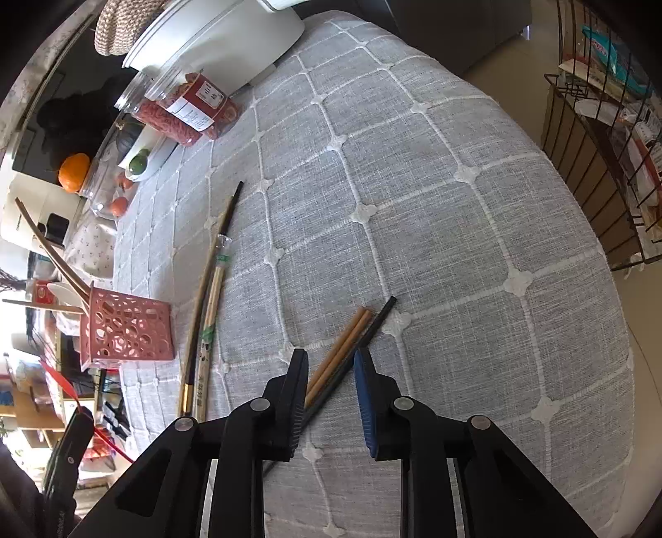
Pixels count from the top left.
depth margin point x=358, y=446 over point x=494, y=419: 1.3 inches
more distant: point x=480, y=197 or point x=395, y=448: point x=480, y=197
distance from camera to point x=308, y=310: 6.4 inches
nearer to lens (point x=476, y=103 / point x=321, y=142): point x=476, y=103
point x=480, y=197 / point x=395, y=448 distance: 5.3 inches
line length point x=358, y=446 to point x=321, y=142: 8.6 inches
